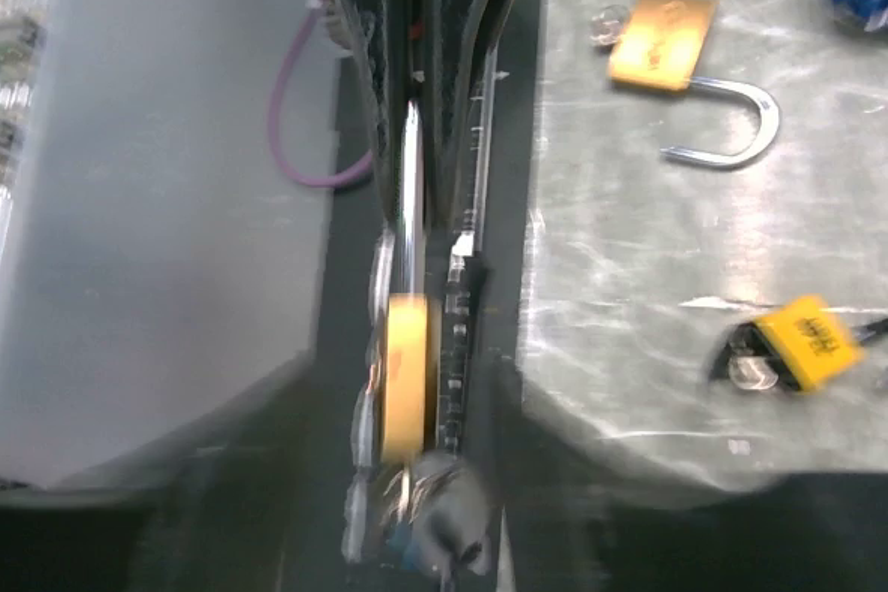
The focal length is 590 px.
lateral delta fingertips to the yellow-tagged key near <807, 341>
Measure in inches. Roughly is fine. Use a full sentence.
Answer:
Compared with the fingertips, the yellow-tagged key near <807, 341> sits off to the side by 9 inches right.
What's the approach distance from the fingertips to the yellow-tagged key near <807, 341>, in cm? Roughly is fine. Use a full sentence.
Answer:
In the pointing direction, the distance still to close between the jaws and the yellow-tagged key near <807, 341> is 11 centimetres.
